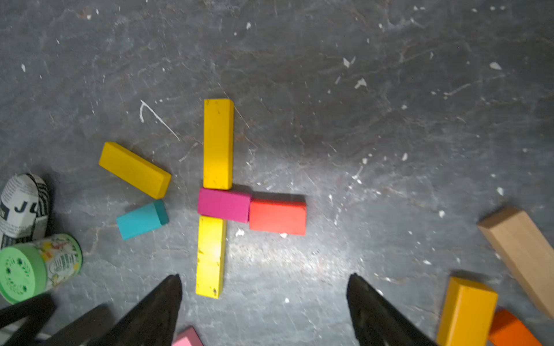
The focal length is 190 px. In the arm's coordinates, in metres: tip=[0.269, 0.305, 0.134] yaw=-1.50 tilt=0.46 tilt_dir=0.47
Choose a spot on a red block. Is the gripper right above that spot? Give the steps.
Red block: at (275, 216)
Going straight down, the gripper lands at: (291, 221)
Error right in the image ≈ -0.016 m
Error up in the image ≈ 0.004 m
Image right, in the arm's axes = (cos(yaw), sin(yaw)) = (cos(-1.50), sin(-1.50)) = (0.071, -0.997)
Image up, in the arm's axes = (-sin(yaw), cos(yaw)) = (0.997, 0.071)
Move = error right * image right + error up * image up = -0.016 * (0.071, -0.997) + 0.004 * (0.997, 0.071) = (0.003, 0.016) m
New position = tip + move = (0.269, 0.305) + (0.003, 0.016) = (0.272, 0.321) m
Distance to move = sqrt(0.003^2 + 0.016^2) = 0.016 m
Lined up (within 0.02 m)? 0.016 < 0.02, so yes
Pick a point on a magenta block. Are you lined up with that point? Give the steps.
Magenta block: at (224, 204)
Going straight down, the gripper lands at: (291, 221)
Error right in the image ≈ -0.073 m
Error up in the image ≈ 0.013 m
Image right, in the arm's axes = (cos(yaw), sin(yaw)) = (cos(-1.50), sin(-1.50)) = (0.071, -0.997)
Image up, in the arm's axes = (-sin(yaw), cos(yaw)) = (0.997, 0.071)
Move = error right * image right + error up * image up = -0.073 * (0.071, -0.997) + 0.013 * (0.997, 0.071) = (0.008, 0.074) m
New position = tip + move = (0.269, 0.305) + (0.008, 0.074) = (0.277, 0.379) m
Distance to move = sqrt(0.008^2 + 0.074^2) = 0.074 m
Lined up (within 0.02 m)? 0.074 >= 0.02, so no
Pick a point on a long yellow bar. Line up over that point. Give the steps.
Long yellow bar: at (147, 177)
Going straight down, the gripper lands at: (291, 221)
Error right in the image ≈ -0.172 m
Error up in the image ≈ 0.039 m
Image right, in the arm's axes = (cos(yaw), sin(yaw)) = (cos(-1.50), sin(-1.50)) = (0.071, -0.997)
Image up, in the arm's axes = (-sin(yaw), cos(yaw)) = (0.997, 0.071)
Move = error right * image right + error up * image up = -0.172 * (0.071, -0.997) + 0.039 * (0.997, 0.071) = (0.027, 0.174) m
New position = tip + move = (0.269, 0.305) + (0.027, 0.174) = (0.296, 0.479) m
Distance to move = sqrt(0.027^2 + 0.174^2) = 0.176 m
Lined up before the move (within 0.02 m)? 0.176 >= 0.02, so no
